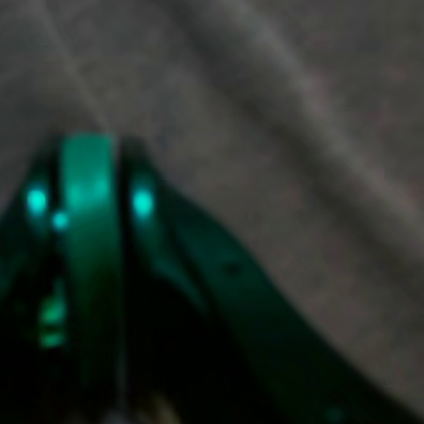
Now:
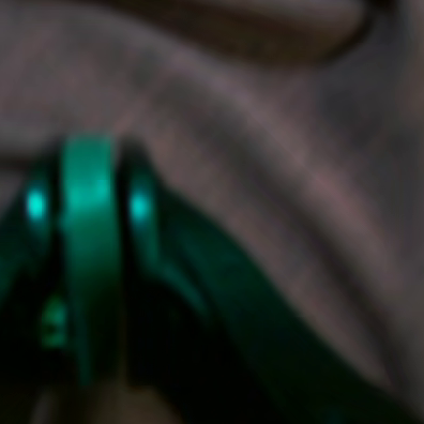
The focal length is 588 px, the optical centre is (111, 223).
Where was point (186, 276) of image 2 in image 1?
on the gripper
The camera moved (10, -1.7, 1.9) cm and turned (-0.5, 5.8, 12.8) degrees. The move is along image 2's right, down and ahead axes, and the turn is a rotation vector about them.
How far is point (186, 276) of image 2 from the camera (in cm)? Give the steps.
Same point in image 1: it moves with the camera, so can't triangulate
Estimated depth ≈ 8.1 cm
